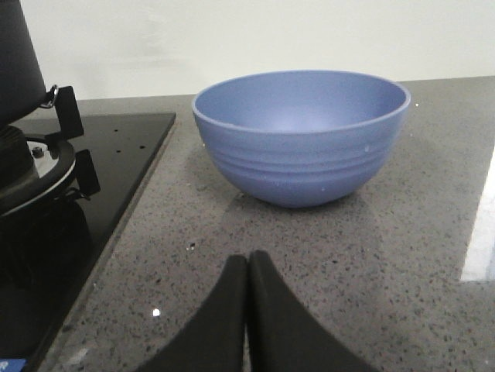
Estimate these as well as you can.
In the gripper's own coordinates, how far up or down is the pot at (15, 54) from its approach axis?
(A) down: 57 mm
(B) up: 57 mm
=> B
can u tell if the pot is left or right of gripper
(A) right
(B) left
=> B
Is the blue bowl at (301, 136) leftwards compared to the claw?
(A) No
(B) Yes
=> A
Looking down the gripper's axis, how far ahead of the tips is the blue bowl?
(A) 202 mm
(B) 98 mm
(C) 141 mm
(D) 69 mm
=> B
